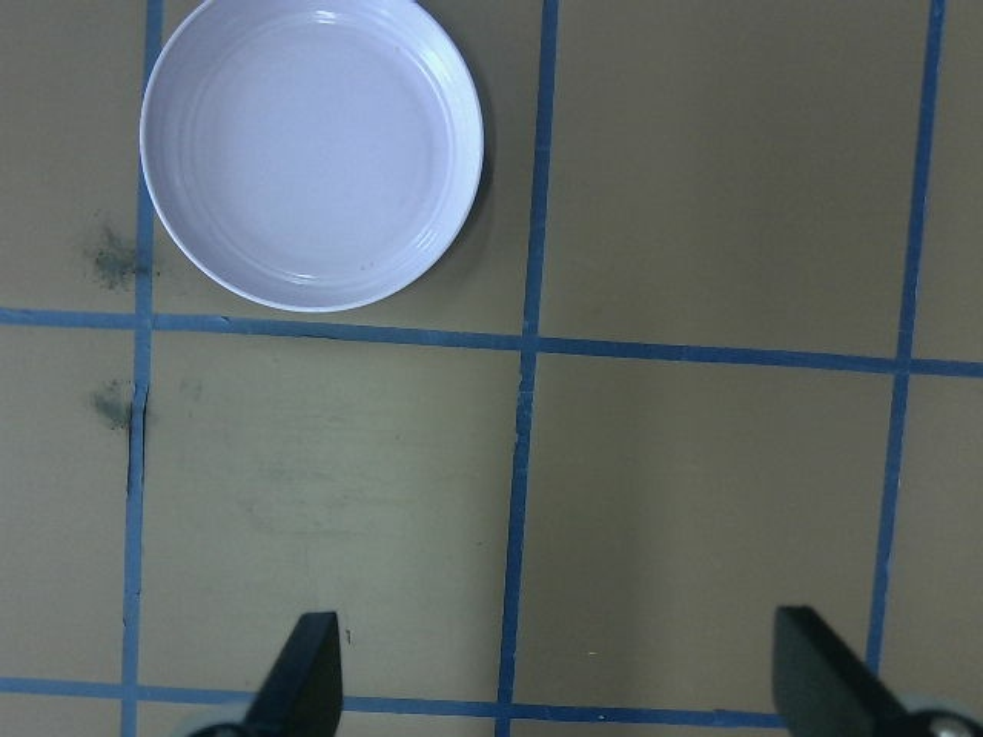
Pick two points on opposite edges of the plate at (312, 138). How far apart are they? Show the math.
True size ~ 19.5 cm
Edges: (142, 155), (481, 155)
Size in the image = 481 - 142 = 339 px
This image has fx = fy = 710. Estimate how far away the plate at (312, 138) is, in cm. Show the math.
Depth = focal length * true size / size in the image = 710 * 19.5 / 339 = 40.8 cm
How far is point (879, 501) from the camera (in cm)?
45.7
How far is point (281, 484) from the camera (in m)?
0.446
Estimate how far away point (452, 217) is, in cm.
42.1
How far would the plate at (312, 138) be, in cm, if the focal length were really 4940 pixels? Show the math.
Depth = focal length * true size / size in the image = 4940 * 19.5 / 339 = 284.2 cm
